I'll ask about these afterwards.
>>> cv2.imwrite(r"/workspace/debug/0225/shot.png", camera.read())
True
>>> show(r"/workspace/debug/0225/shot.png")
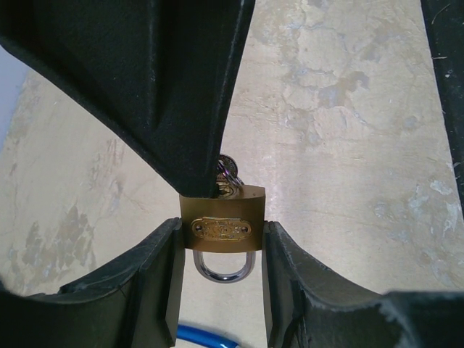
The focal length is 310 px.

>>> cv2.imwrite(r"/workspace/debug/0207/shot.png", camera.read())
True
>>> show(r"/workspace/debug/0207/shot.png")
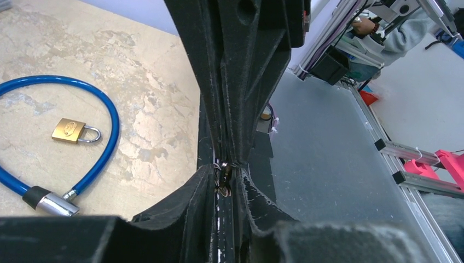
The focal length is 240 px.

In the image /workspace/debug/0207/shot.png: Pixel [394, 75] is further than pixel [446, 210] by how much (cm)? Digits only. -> 215.5
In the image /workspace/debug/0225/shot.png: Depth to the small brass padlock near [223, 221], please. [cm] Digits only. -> 13.4
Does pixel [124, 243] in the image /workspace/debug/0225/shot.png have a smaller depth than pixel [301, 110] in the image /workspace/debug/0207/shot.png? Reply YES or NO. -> YES.
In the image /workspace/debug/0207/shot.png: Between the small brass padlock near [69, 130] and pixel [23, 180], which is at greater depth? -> small brass padlock near [69, 130]
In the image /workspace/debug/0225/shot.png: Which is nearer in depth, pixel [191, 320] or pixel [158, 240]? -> pixel [158, 240]
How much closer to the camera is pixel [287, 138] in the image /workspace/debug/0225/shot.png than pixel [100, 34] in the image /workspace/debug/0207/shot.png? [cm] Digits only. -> 21.8
